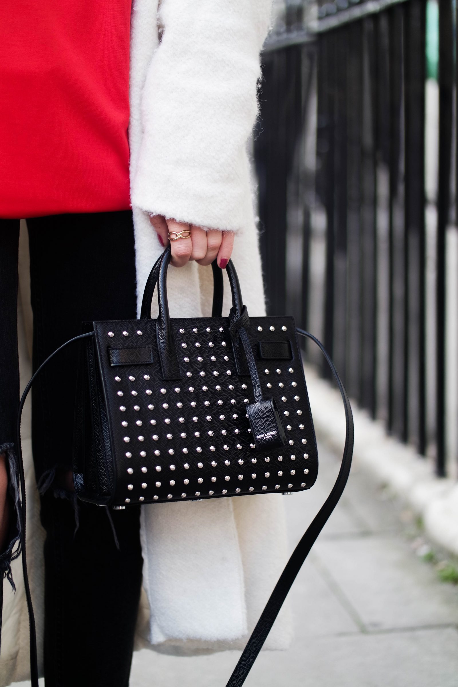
The camera is separated from the leather luggage tag at column 266, row 424 by 116 cm.
The camera is separated from the point at column 9, row 100 by 111 cm.
The camera is separated from the point at column 132, row 539 by 132 cm.
The camera is separated from the point at column 177, row 331 by 119 cm.
The camera is separated from the point at column 230, row 132 by 119 cm.
The real-world distance between the point at column 177, row 331 and the leather luggage tag at column 266, row 424 is approximately 14 cm.
The distance from the point at column 132, row 539 to the point at column 230, row 132 is 49 cm.
